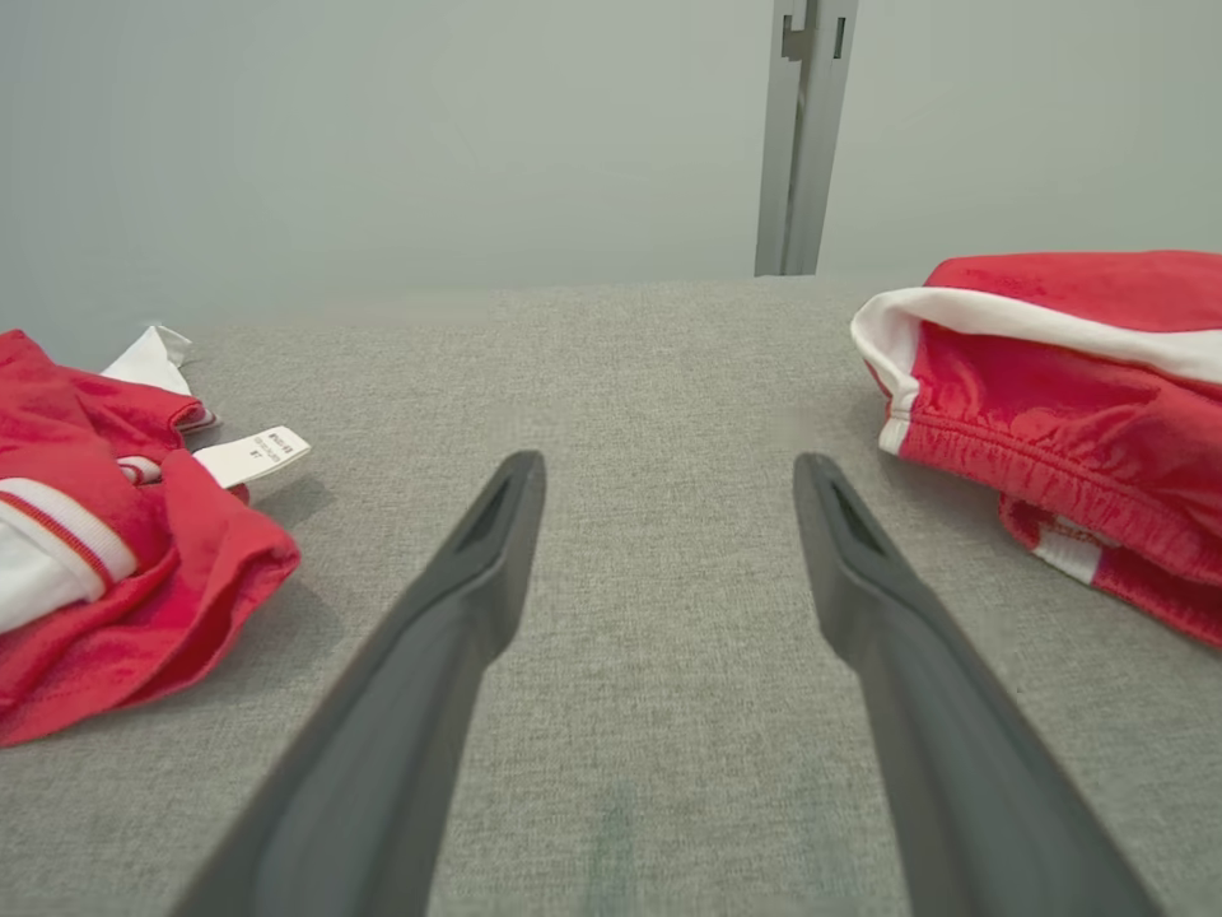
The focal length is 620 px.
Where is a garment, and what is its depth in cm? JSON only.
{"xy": [1160, 420], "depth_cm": 17.0}
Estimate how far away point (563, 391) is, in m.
0.30
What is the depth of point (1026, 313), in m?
0.20
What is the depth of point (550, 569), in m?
0.21
